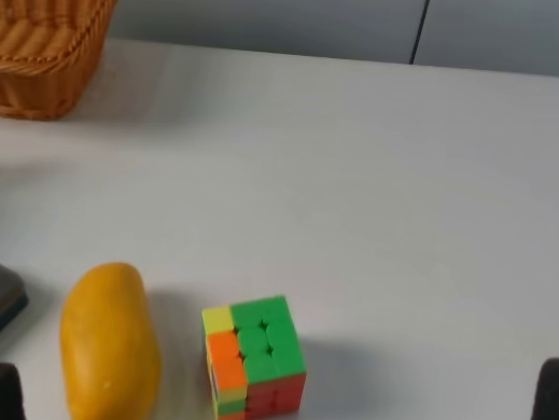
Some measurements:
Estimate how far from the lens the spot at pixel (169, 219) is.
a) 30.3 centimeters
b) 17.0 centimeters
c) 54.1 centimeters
c) 54.1 centimeters

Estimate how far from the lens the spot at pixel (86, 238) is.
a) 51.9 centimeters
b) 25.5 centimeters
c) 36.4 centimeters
a) 51.9 centimeters

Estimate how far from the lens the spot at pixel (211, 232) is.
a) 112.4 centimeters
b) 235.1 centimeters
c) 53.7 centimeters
c) 53.7 centimeters

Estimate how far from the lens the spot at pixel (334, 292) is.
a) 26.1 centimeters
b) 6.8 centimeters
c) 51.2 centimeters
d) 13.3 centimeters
c) 51.2 centimeters

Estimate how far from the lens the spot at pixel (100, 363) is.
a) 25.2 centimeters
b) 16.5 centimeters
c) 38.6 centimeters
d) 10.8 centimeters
c) 38.6 centimeters

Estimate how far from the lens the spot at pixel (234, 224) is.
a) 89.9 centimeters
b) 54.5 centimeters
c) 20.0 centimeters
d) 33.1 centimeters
b) 54.5 centimeters

